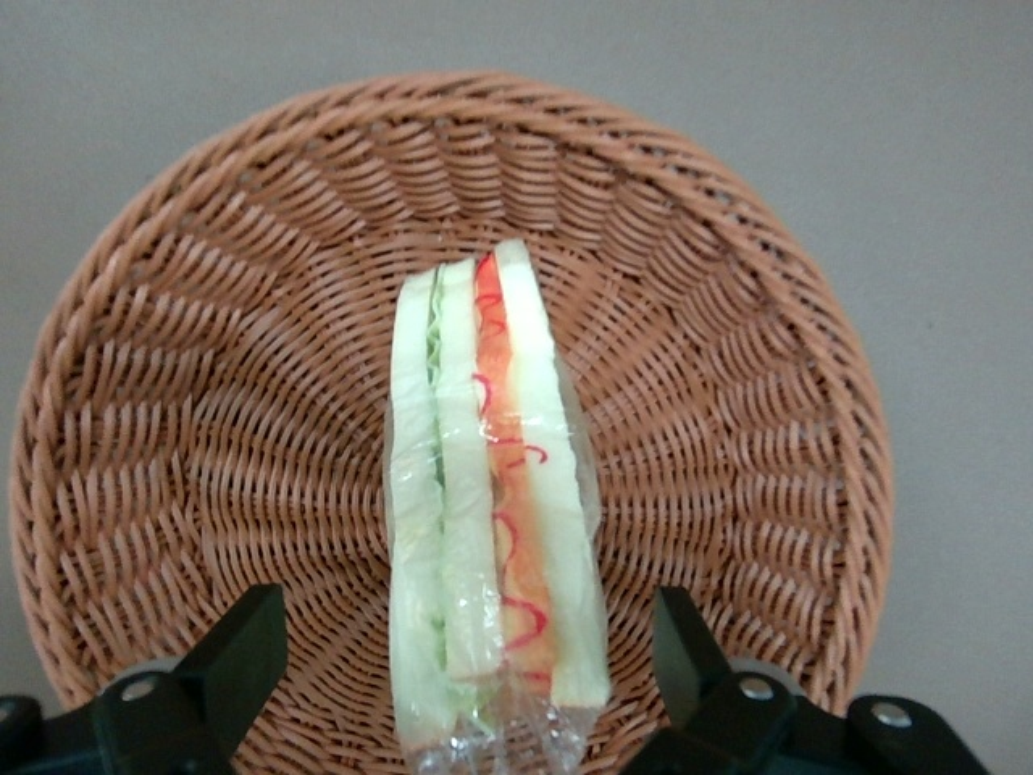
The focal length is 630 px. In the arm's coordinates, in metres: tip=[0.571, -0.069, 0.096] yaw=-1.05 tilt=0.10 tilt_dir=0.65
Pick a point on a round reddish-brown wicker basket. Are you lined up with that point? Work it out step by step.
Round reddish-brown wicker basket: at (199, 436)
Where the gripper would land: (474, 596)
Error right in the image ≈ -0.116 m
Error up in the image ≈ 0.032 m
Image right, in the arm's axes = (cos(yaw), sin(yaw)) = (cos(-1.05), sin(-1.05)) = (0.498, -0.867)
Image up, in the arm's axes = (-sin(yaw), cos(yaw)) = (0.867, 0.498)
Move = error right · image right + error up · image up = -0.116 · (0.498, -0.867) + 0.032 · (0.867, 0.498) = (-0.030, 0.117) m
New position = tip + move = (0.571, -0.069) + (-0.030, 0.117) = (0.541, 0.048) m
Length of the move = √((-0.030)² + 0.117²) = 0.121 m
Lined up (within 0.02 m)? 0.121 ≥ 0.02, so no
